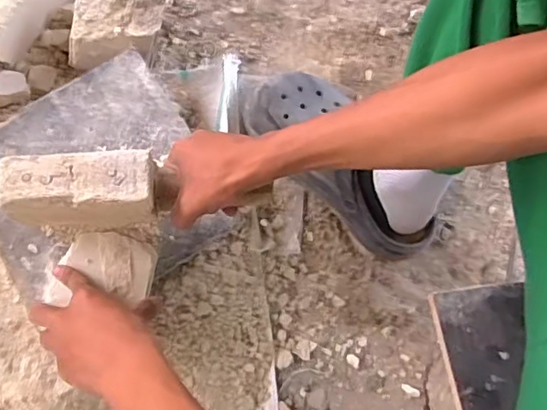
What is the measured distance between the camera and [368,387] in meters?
0.663

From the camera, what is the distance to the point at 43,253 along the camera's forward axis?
56.9 cm

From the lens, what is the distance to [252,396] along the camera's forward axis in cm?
62.7

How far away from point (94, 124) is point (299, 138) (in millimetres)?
282

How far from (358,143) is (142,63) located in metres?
0.316

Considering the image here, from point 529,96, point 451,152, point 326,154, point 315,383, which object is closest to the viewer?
point 529,96

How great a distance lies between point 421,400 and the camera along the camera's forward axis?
657 millimetres

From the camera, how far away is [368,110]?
1.362ft

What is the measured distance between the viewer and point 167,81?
0.691m

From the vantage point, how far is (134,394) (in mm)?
384

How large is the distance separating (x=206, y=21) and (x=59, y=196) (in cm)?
37.3

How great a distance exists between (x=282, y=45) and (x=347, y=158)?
348 millimetres

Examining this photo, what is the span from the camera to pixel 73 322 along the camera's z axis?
1.537ft

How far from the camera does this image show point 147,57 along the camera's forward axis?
2.054ft

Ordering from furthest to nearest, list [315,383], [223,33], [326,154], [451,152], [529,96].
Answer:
[223,33] → [315,383] → [326,154] → [451,152] → [529,96]

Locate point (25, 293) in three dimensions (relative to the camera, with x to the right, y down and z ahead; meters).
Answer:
(-0.256, 0.090, 0.556)

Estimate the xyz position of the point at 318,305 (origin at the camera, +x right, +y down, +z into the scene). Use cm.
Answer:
(4.9, 11.5, 67.4)

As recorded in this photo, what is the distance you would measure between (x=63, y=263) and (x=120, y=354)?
16.8 centimetres

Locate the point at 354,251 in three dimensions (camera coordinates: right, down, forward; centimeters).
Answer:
(9.4, 5.3, 68.9)

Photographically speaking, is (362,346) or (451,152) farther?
(362,346)

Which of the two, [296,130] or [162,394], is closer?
[162,394]

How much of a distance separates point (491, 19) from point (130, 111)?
1.267 ft

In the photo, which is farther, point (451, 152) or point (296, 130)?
point (296, 130)
